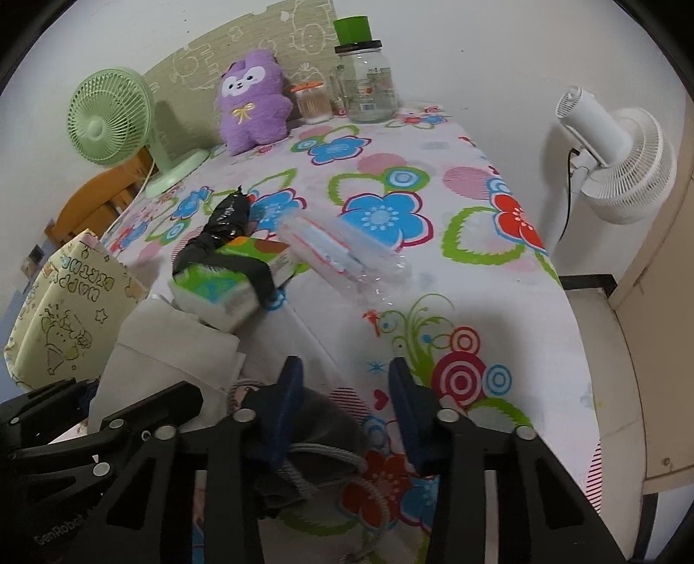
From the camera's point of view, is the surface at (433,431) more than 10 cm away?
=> No.
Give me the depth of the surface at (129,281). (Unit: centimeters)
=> In camera coordinates, the surface at (129,281) has a depth of 19.7 cm.
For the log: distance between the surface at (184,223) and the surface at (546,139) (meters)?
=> The surface at (184,223) and the surface at (546,139) are 0.757 m apart.
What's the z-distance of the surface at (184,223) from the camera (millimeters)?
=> From the viewpoint of this photo, the surface at (184,223) is 293 mm away.
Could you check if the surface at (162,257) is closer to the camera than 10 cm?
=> No.
